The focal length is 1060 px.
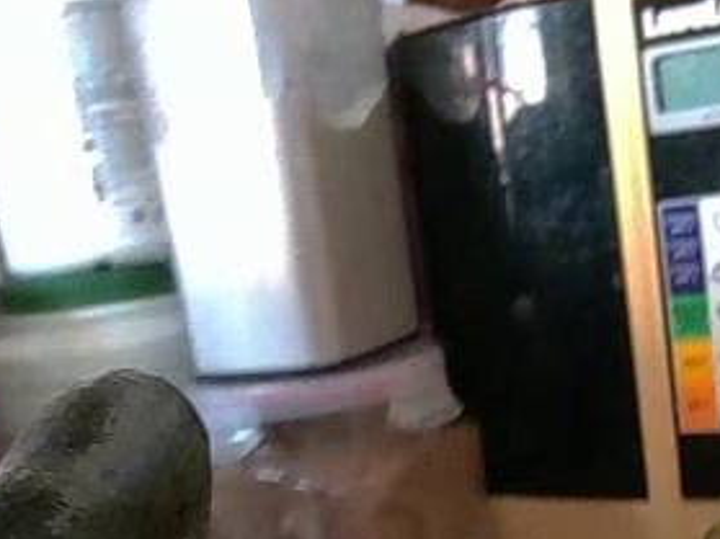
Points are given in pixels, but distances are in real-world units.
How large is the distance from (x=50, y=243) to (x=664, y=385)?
29.5 cm

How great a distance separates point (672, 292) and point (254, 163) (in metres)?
0.18

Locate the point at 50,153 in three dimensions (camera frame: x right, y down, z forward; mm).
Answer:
(-144, -53, 511)

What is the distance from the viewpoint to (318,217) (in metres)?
0.44

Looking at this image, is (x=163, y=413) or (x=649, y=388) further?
(x=649, y=388)

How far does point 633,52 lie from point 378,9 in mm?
126

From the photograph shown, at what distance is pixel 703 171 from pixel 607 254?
0.177ft

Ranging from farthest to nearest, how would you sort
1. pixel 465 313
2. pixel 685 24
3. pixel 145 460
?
pixel 465 313 > pixel 685 24 > pixel 145 460

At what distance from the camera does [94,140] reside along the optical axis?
1.650 feet

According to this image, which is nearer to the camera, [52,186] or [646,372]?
[646,372]

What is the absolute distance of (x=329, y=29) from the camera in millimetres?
461

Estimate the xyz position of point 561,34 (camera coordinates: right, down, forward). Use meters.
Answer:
(0.086, -0.100, 0.449)

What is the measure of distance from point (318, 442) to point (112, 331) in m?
0.13

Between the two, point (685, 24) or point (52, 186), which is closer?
point (685, 24)

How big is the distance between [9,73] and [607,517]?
1.118ft

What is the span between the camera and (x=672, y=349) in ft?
1.43

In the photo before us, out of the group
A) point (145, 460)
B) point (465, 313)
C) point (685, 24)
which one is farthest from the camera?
point (465, 313)

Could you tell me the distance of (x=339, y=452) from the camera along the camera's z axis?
419 millimetres

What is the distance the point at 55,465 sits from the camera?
80 mm

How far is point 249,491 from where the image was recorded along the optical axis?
0.43 metres

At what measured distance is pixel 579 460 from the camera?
0.46 metres

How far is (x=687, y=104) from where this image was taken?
0.42 meters

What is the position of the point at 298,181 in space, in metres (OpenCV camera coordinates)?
(-0.025, -0.035, 0.439)
